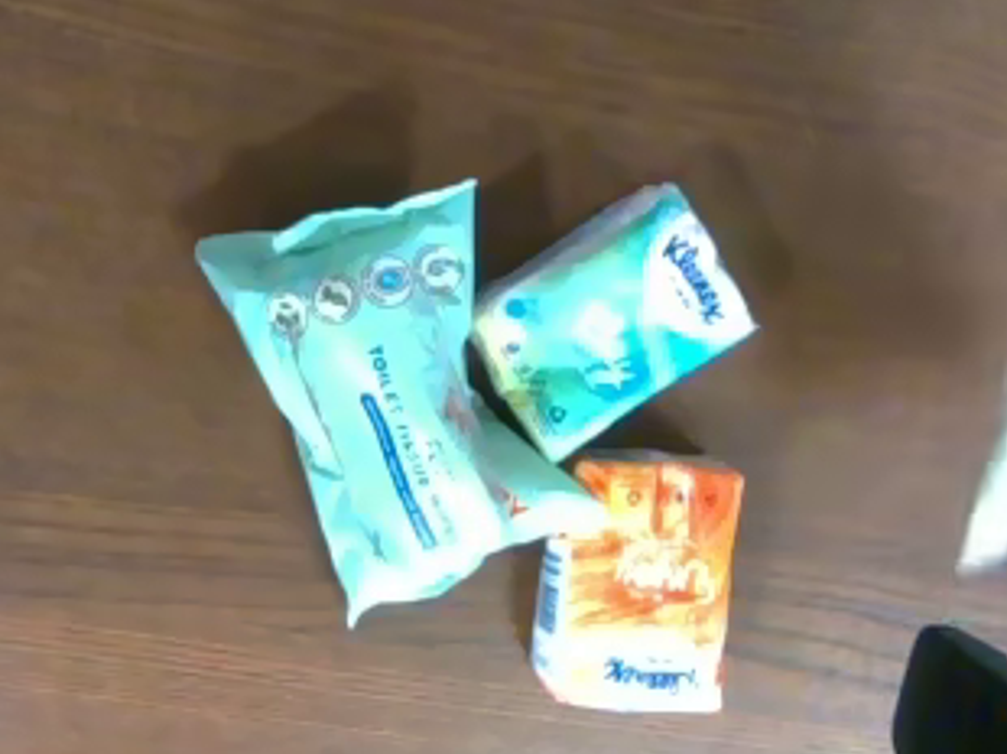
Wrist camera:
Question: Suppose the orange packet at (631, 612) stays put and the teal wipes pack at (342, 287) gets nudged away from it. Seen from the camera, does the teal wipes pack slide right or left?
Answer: left

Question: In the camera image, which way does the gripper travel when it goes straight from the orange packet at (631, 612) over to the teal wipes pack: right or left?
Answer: left

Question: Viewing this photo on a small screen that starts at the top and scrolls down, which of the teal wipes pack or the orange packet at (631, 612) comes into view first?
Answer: the teal wipes pack

